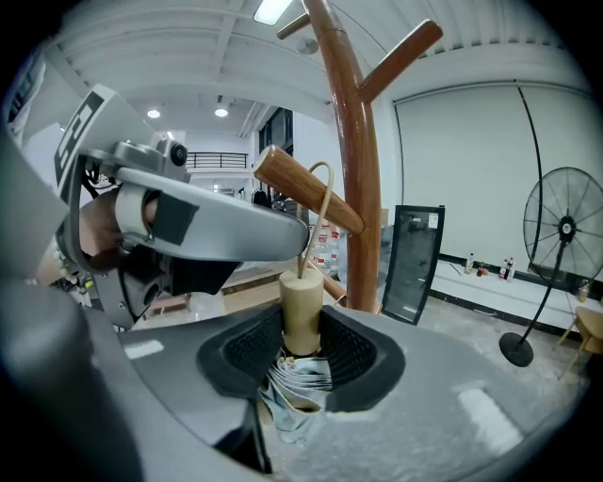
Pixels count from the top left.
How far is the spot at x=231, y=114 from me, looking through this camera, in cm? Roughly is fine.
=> 439 centimeters
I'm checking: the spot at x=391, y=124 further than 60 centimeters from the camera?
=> Yes
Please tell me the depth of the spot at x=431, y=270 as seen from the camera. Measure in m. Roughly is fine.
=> 0.83 meters
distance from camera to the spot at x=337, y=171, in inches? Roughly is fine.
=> 88 inches
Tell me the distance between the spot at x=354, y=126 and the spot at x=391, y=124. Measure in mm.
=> 2163 millimeters
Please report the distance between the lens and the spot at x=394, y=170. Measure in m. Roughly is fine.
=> 1.51 meters
